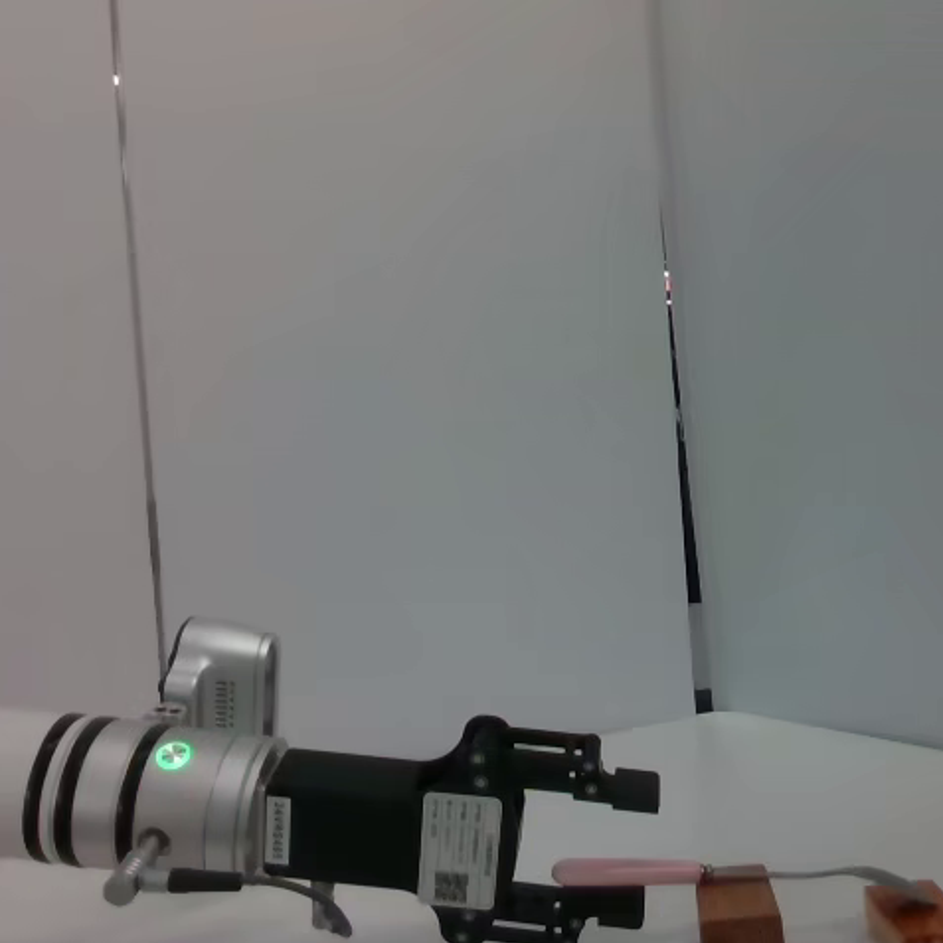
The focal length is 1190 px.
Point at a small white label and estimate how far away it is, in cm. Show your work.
Location: (459, 821)
Endpoints: (455, 905), (463, 795)
Size in pixels = √((463 - 455)² + (905 - 795)²) = 110 px
Physical size ≈ 3.7 cm
Depth = focal length · physical size / size in pixels = 1190 · 3.7 / 110 = 40.0 cm
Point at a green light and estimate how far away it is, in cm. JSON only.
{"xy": [172, 756], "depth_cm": 42.5}
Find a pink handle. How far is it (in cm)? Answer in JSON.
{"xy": [661, 874], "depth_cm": 47.4}
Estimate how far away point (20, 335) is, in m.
0.753
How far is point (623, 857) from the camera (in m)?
0.621
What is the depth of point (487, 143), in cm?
91.4
